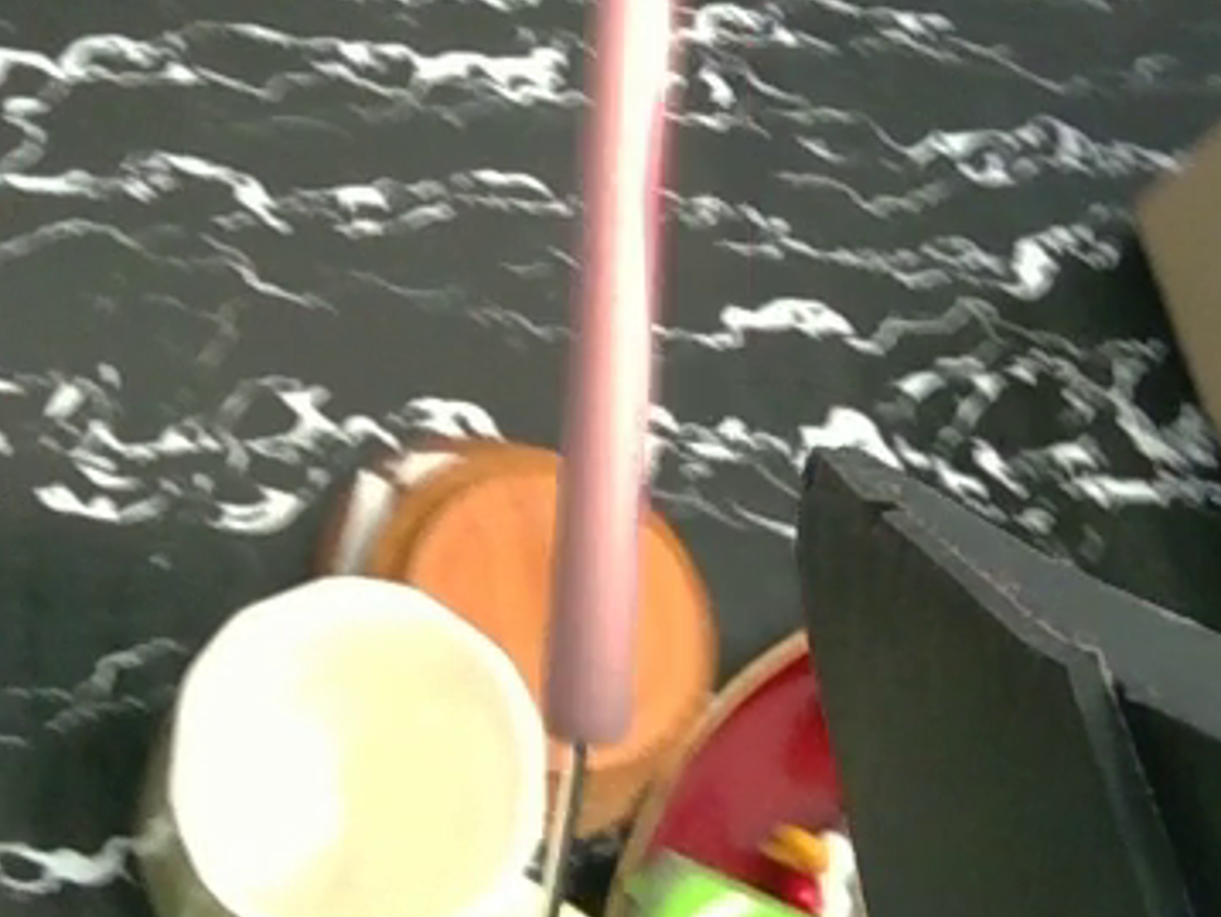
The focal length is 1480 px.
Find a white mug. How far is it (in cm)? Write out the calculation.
Pixel: (352, 761)
Edges: (156, 765), (543, 805)
Span in the image = √((543 - 156)² + (805 - 765)²) = 389 px
True span ≈ 8.4 cm
Distance from the camera = focal length × true span / span in the image = 1480 × 8.4 / 389 = 32.0 cm
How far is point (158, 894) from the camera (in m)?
0.360
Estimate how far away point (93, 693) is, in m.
0.418
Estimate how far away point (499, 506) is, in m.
0.436
